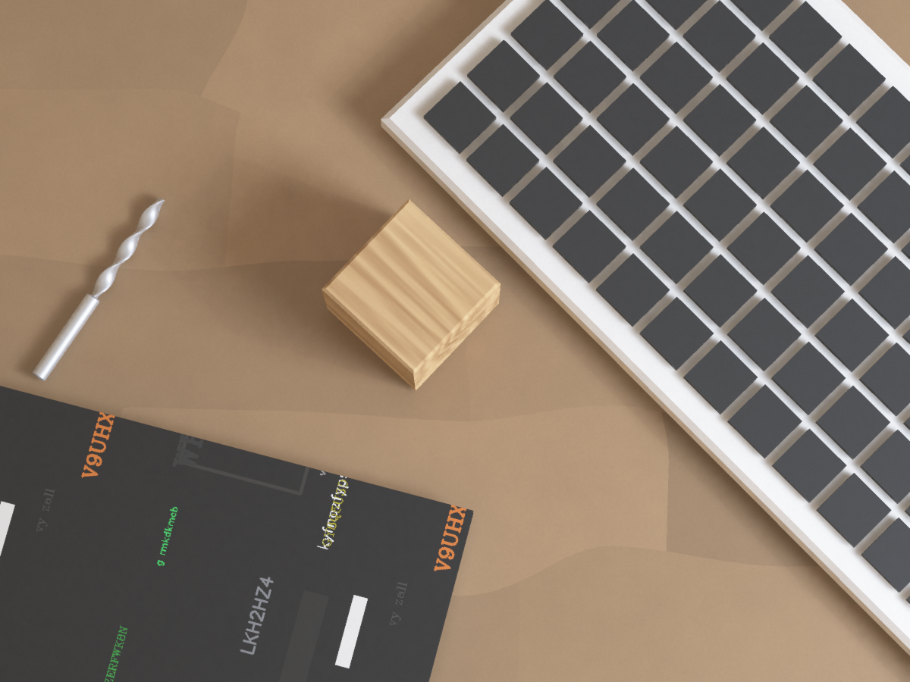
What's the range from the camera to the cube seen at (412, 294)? ~81.3 cm
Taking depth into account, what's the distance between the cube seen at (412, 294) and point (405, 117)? ~6.4 cm
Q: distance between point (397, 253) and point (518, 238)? ~4.5 cm
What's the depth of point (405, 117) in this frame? ~84.6 cm
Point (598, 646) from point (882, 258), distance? ~14.8 cm
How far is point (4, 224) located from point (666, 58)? ~21.4 cm
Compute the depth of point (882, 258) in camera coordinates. ~83.9 cm
